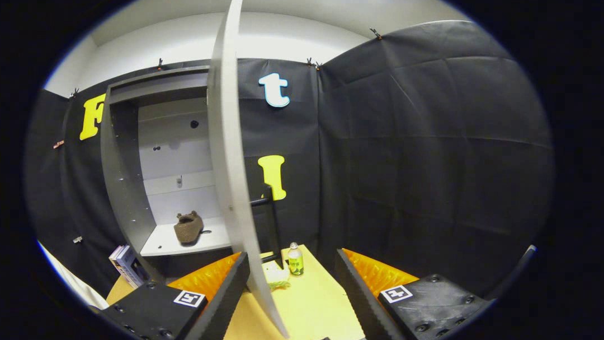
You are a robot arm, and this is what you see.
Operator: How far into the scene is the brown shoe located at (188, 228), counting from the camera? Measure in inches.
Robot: Approx. 18.4 inches
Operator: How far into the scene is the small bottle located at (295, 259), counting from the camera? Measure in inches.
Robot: Approx. 25.2 inches
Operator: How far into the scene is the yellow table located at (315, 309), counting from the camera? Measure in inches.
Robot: Approx. 18.1 inches
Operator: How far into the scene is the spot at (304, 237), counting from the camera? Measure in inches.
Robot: Approx. 48.4 inches
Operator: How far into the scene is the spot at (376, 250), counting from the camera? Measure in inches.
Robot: Approx. 34.0 inches
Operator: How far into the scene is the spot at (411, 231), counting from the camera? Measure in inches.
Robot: Approx. 27.5 inches
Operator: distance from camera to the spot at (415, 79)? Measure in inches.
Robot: Approx. 23.6 inches
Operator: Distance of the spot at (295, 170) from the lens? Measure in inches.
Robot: Approx. 45.0 inches
